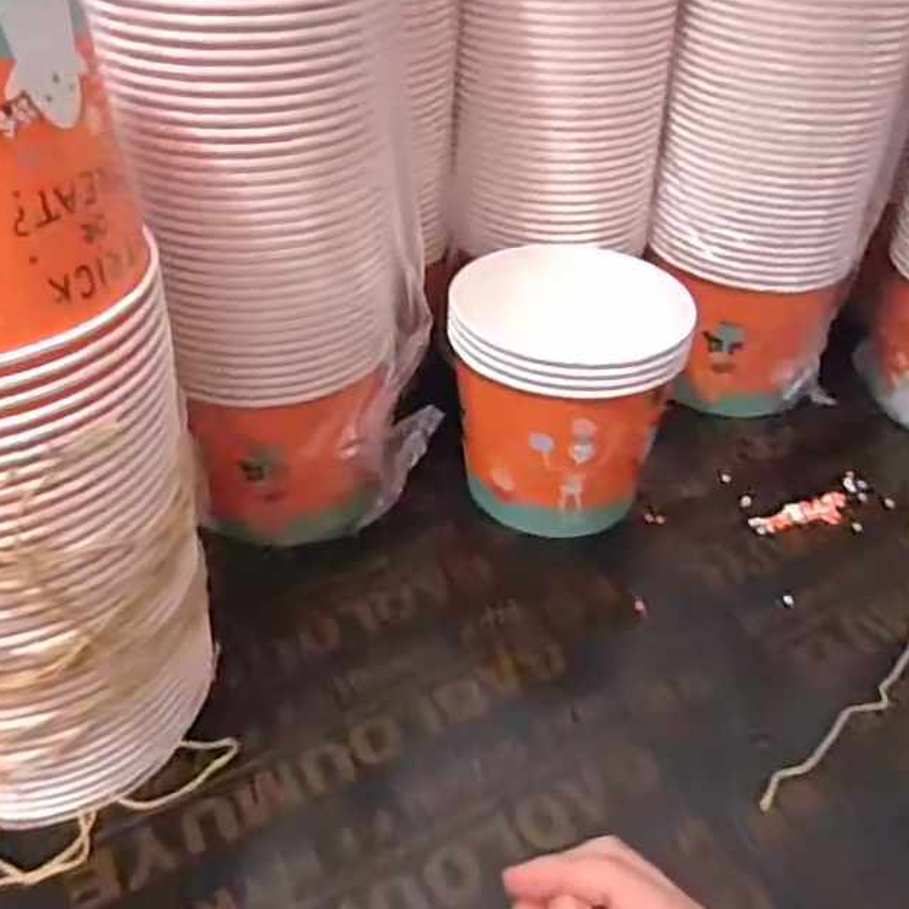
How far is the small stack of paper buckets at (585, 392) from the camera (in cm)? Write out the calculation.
Endpoints: (571, 245), (571, 539)
Real size ≈ 21.0 cm
Size in the image = 539 - 245 = 294 px
Focal length ≈ 910 px
Distance = focal length × real size / size in the image = 910 × 21.0 / 294 = 65.0 cm
